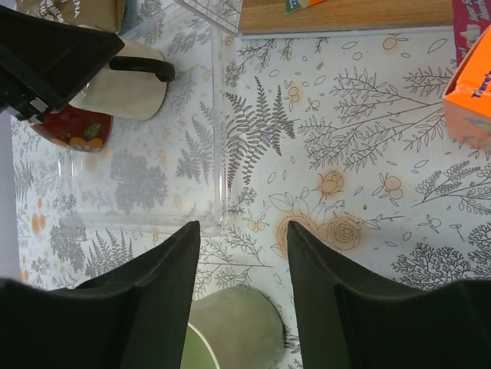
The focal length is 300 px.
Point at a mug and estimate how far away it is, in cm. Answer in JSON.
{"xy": [128, 88], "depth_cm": 31.2}
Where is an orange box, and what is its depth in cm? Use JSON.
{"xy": [468, 92], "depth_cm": 9.9}
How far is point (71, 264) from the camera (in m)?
0.53
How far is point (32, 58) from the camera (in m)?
0.21
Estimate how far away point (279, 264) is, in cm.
26.9
